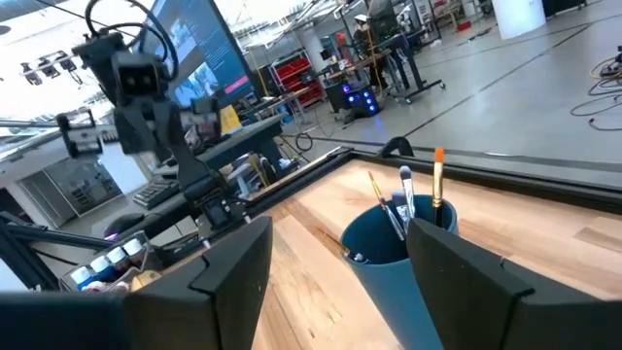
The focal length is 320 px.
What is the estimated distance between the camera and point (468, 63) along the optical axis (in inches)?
205.67

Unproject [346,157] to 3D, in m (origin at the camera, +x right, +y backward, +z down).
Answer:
(0.094, -0.832, -0.050)

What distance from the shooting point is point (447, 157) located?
2.640m

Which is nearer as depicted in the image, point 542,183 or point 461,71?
point 542,183

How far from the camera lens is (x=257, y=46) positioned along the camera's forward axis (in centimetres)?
523.3

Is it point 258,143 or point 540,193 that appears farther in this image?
point 258,143

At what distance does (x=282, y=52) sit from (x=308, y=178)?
16.556 feet

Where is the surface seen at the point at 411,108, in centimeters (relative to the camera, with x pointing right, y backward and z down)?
(146.0, -456.9, -99.3)

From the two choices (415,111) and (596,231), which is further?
(415,111)

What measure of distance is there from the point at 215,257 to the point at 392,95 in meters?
5.689

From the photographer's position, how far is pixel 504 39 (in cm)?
549.7

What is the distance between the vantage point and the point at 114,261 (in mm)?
626

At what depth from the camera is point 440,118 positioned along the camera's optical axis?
3.634m

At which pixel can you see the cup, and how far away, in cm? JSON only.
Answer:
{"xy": [394, 247], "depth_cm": 27.2}

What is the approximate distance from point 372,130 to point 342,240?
4286 millimetres

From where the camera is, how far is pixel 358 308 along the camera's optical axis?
0.347 metres

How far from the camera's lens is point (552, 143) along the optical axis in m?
2.143

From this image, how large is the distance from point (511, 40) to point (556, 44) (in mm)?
1221
